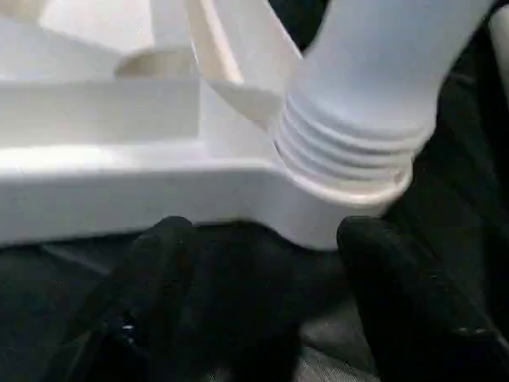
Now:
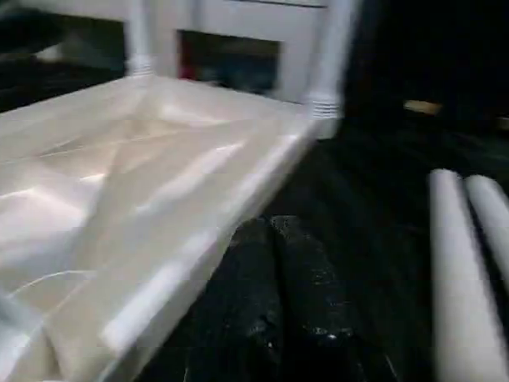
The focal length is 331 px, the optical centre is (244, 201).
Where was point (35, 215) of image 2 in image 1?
out of view
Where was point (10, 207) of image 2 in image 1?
out of view
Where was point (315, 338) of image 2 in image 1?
on the gripper
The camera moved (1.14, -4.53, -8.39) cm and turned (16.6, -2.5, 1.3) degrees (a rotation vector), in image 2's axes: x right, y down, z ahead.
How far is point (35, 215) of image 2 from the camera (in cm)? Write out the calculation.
Match in image 1: out of view, so can't triangulate
Depth by eye ≈ 34.2 cm
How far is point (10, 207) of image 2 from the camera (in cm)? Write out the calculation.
Match in image 1: out of view, so can't triangulate
Depth by eye ≈ 33.8 cm
